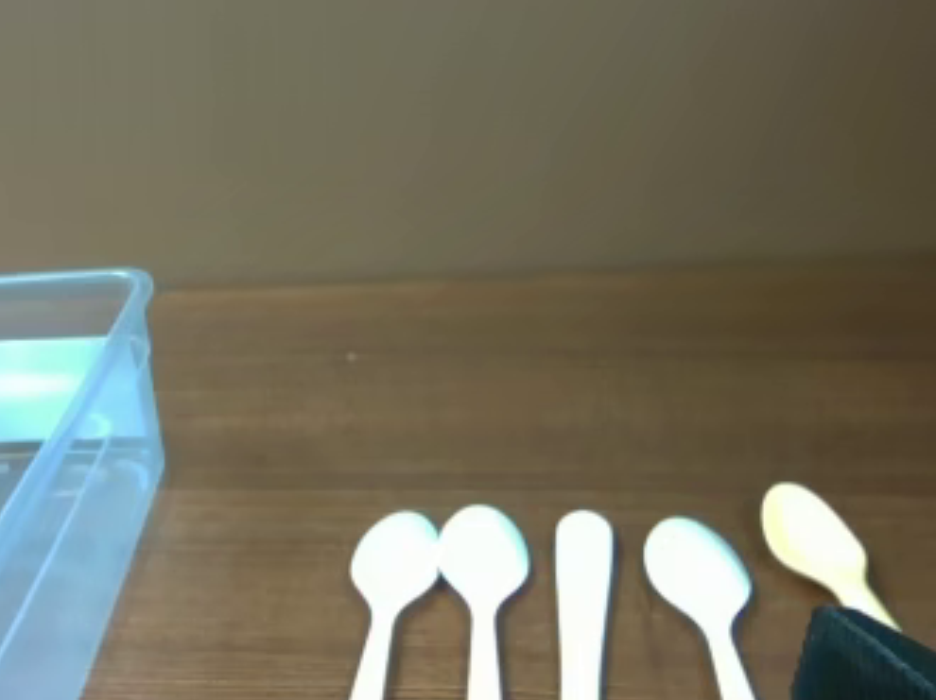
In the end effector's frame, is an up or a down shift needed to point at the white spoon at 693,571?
down
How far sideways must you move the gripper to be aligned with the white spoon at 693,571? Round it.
right 13cm
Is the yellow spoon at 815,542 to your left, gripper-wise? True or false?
false
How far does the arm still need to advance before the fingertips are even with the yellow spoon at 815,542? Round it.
22cm
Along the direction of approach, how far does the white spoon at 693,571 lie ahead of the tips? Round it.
21cm
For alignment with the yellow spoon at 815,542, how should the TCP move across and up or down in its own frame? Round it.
right 18cm, then down 16cm
